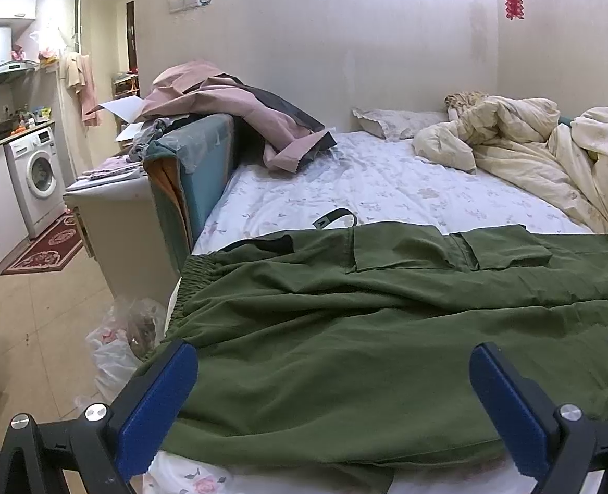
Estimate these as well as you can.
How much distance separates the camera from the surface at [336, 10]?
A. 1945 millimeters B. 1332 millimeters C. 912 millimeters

B. 1332 millimeters

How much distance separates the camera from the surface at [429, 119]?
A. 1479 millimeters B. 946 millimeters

A. 1479 millimeters

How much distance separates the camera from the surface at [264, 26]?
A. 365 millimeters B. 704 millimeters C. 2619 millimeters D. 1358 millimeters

D. 1358 millimeters

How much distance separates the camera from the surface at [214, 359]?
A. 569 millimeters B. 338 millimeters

B. 338 millimeters

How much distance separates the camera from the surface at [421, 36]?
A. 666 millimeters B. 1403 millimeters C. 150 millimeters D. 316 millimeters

B. 1403 millimeters

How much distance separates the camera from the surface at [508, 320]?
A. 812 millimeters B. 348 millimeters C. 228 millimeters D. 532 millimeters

B. 348 millimeters

